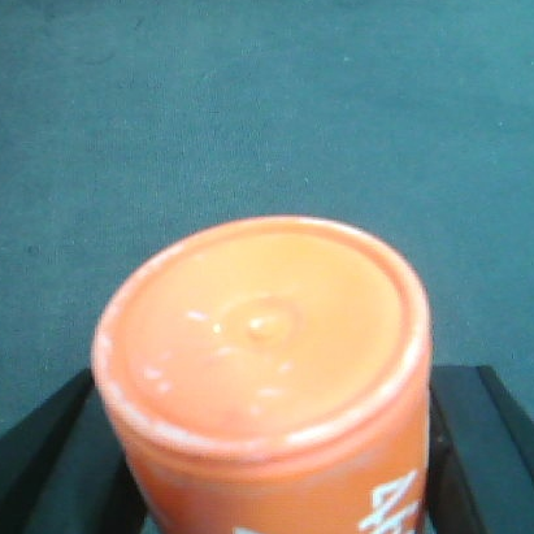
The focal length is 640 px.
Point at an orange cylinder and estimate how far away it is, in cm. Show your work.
Position in the image: (261, 355)
Endpoints: (100, 391), (428, 391)
Apparent span = 428 - 100 = 328 px
Real span ≈ 4.0 cm
Distance from the camera = focal length × real span / apparent span = 640 × 4.0 / 328 = 7.8 cm
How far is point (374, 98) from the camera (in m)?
0.643
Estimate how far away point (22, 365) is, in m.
0.445
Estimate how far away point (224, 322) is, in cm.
8.6
